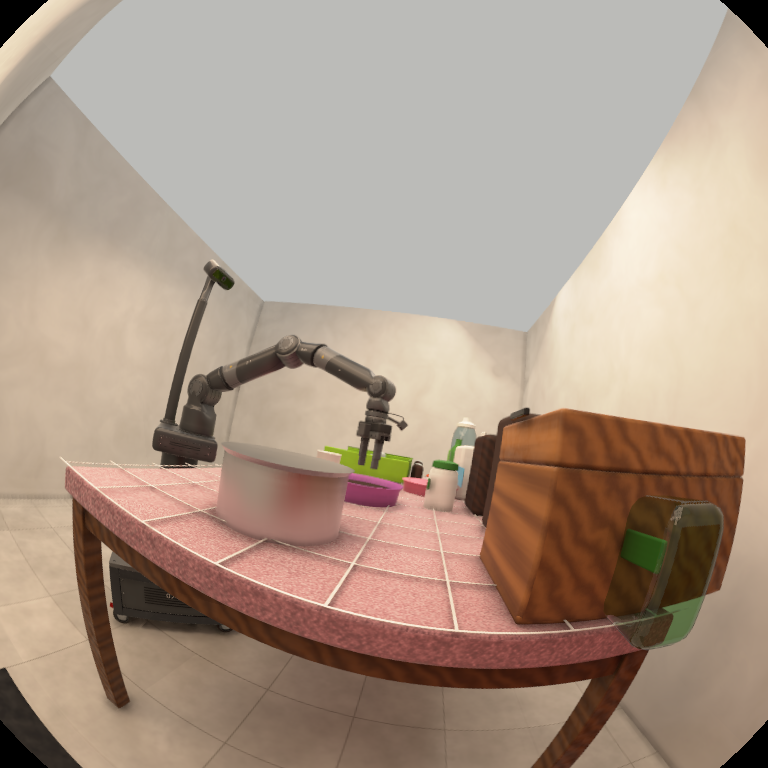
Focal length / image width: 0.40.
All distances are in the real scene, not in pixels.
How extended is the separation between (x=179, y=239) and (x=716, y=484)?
3244 millimetres

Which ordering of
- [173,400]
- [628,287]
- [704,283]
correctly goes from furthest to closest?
[628,287]
[173,400]
[704,283]

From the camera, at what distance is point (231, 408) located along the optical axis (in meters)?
3.348

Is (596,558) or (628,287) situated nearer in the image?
(596,558)

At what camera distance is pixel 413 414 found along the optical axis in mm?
3137

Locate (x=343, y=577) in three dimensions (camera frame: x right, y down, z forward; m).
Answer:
(-0.056, 0.268, 0.365)

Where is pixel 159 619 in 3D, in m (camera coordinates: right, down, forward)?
(-0.848, 0.889, 0.692)

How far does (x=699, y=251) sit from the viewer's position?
64.3 centimetres

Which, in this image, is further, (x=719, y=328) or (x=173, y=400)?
(x=173, y=400)

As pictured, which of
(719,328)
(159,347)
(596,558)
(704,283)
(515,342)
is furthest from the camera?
(515,342)

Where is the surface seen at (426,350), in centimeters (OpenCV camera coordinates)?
(45.6, -35.9, 326.6)

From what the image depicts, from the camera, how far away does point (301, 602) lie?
28.5 centimetres

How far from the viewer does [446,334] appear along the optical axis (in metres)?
3.278

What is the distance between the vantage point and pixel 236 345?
3.274m

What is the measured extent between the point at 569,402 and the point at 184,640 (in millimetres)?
2521

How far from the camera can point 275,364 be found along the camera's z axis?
108.1 centimetres

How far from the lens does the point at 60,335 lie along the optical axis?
116.0 cm

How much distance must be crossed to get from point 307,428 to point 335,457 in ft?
6.448

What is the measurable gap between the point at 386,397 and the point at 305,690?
108.4 centimetres

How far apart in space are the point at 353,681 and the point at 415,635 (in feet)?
3.216

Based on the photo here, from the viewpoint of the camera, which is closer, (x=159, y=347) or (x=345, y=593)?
(x=345, y=593)

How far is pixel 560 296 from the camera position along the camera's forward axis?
2224 mm

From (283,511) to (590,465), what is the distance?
456 millimetres
